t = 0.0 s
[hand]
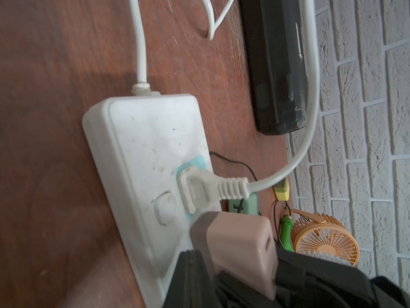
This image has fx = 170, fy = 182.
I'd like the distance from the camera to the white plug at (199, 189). ~11.3 cm
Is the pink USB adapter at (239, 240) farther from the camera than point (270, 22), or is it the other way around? point (270, 22)
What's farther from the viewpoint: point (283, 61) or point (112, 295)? point (283, 61)
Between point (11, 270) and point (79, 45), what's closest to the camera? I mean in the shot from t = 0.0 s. point (11, 270)
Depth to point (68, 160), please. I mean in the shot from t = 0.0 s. ~8.3 cm
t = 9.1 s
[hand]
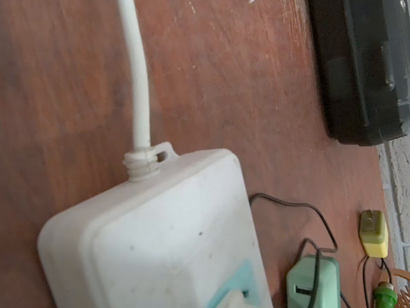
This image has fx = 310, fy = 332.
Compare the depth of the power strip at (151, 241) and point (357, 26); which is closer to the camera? the power strip at (151, 241)
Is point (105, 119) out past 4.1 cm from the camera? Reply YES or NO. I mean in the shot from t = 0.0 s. YES
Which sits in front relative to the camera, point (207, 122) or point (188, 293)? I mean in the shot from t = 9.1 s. point (188, 293)
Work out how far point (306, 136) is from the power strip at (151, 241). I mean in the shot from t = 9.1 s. ~22.6 cm
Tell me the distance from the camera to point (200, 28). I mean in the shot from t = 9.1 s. ~16.8 cm
